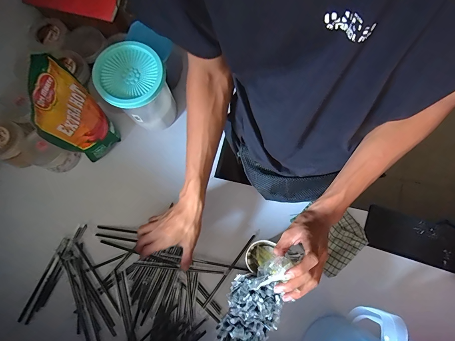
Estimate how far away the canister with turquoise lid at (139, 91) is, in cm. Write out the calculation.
Edges: (139, 42), (139, 125)
Physical span ≈ 18.2 cm
Apparent span = 125 - 42 = 83 px
Focal length ≈ 270 px
Depth = focal length × physical span / apparent span = 270 × 18.2 / 83 = 59.2 cm
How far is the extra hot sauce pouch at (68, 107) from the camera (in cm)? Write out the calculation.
Edges: (30, 55), (113, 147)
Physical span ≈ 24.5 cm
Apparent span = √((113 - 30)² + (147 - 55)²) = 124 px
Depth = focal length × physical span / apparent span = 270 × 24.5 / 124 = 53.3 cm
